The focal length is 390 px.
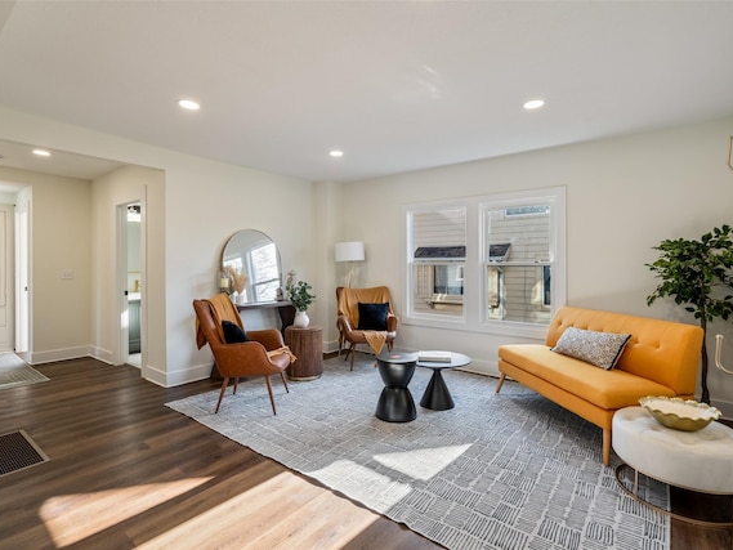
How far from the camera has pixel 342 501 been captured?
214 cm

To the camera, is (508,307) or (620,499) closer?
(620,499)

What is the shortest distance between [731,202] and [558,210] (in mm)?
1330

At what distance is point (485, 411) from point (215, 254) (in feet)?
11.1

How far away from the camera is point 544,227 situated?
4.29 meters

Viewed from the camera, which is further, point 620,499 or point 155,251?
point 155,251

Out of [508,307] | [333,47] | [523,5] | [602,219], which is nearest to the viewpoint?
[523,5]

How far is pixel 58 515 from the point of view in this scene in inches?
79.3

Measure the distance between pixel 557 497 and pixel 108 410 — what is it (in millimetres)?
3615

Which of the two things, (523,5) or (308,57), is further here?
(308,57)

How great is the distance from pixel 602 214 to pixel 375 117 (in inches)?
96.0

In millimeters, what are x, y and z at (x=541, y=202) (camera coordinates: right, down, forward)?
(1926, -794, 4268)

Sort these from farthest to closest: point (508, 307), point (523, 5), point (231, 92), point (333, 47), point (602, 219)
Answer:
1. point (508, 307)
2. point (602, 219)
3. point (231, 92)
4. point (333, 47)
5. point (523, 5)

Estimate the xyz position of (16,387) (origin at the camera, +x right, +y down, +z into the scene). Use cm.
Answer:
(-371, 119, 407)

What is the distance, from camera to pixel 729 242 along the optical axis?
296 cm

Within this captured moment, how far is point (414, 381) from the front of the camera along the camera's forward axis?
4.24m

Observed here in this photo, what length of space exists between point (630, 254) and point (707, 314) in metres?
0.86

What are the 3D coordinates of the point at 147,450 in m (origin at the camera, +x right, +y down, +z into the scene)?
(-1.54, 1.23, 2.71)

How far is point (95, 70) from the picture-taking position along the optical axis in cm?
242

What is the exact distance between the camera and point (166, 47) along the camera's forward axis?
7.13 ft

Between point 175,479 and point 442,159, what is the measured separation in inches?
155

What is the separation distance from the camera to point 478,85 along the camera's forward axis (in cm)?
266

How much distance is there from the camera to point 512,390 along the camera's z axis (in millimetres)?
3950
